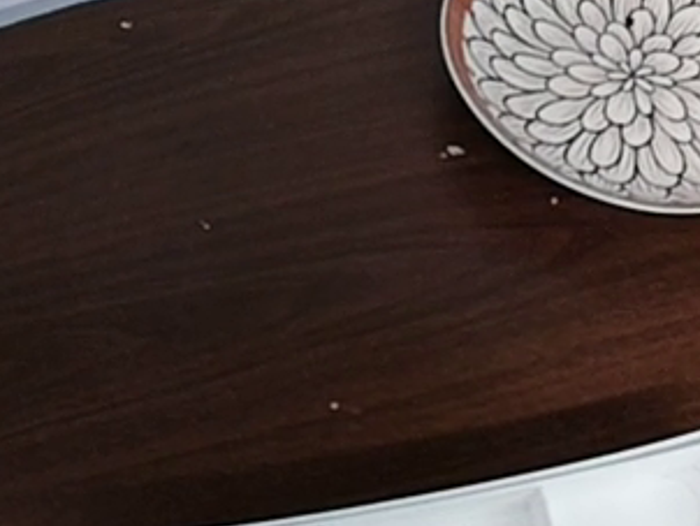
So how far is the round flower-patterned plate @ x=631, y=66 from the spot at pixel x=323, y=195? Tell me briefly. approx 18.1 cm
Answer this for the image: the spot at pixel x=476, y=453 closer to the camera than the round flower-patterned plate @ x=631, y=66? yes
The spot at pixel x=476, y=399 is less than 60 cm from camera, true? yes
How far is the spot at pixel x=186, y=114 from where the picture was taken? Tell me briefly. Around 40.6 cm.
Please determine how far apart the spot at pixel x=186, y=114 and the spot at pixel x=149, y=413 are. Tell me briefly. Approximately 16.4 cm.
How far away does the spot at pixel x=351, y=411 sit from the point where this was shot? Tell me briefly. The camera is 32.4 cm from the spot at pixel x=351, y=411.
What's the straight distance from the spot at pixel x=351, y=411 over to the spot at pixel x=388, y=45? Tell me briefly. Straight line: 20.8 cm.
